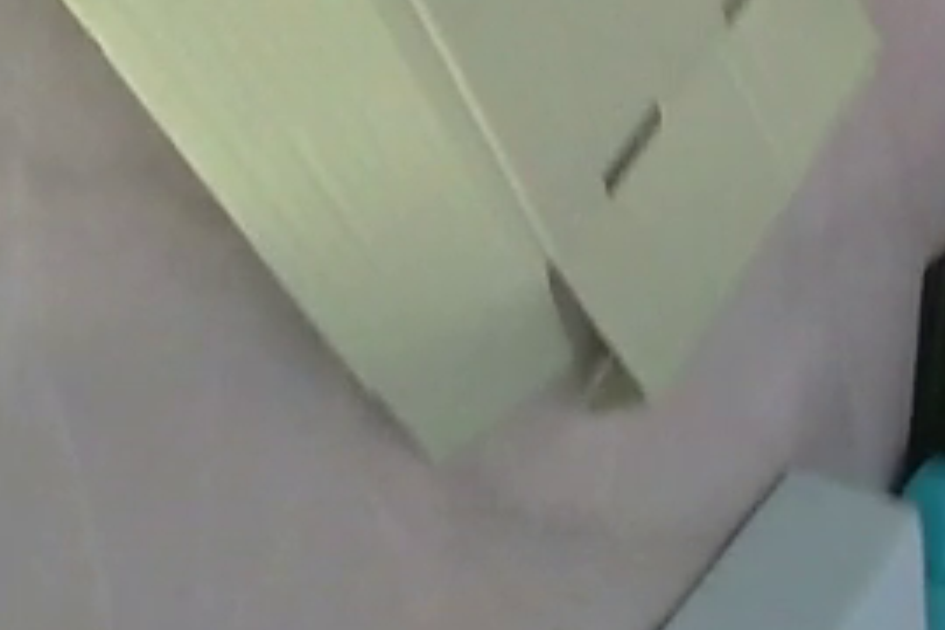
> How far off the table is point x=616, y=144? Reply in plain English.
Its height is 3 centimeters.
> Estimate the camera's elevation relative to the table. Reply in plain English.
The camera is at 17 centimeters.
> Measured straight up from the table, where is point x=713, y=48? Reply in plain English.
Its height is 3 centimeters.
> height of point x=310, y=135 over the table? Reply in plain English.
It's 2 centimeters up.
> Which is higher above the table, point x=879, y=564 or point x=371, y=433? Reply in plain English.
It's point x=879, y=564.
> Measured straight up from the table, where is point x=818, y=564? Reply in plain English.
It's 3 centimeters up.
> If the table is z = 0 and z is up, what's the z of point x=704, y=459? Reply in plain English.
It's 0 centimeters up.
